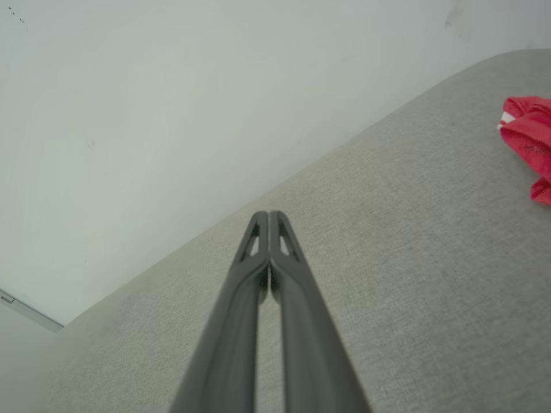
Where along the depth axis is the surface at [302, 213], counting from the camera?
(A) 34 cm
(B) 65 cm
A
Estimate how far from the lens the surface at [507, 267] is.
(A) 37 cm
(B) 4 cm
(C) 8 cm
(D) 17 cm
D
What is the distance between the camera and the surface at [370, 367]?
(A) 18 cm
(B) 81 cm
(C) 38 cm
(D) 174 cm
A
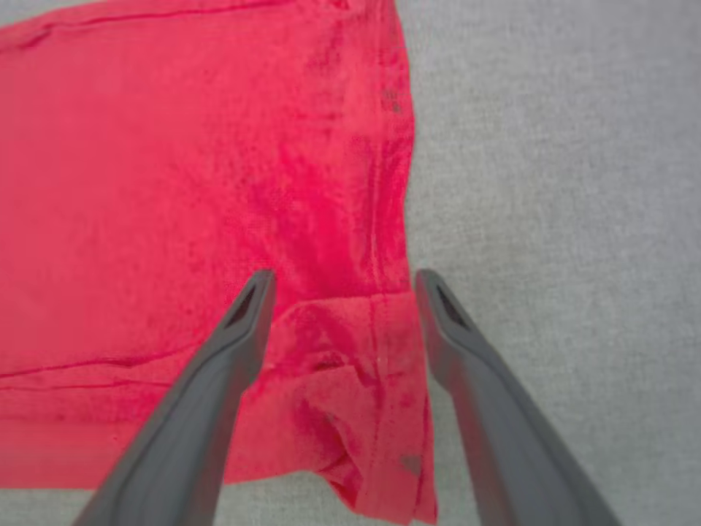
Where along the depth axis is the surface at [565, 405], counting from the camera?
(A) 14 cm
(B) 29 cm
A
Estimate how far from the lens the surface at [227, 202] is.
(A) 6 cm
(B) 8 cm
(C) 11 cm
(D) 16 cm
D
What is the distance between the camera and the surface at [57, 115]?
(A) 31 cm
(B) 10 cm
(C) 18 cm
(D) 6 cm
C
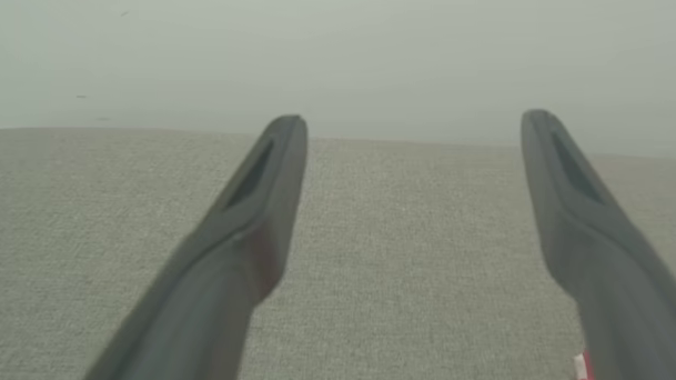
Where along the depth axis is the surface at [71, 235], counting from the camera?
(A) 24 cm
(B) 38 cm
B
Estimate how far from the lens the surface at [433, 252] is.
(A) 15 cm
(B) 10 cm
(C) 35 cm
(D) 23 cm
C
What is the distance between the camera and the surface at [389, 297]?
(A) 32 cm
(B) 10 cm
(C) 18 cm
A
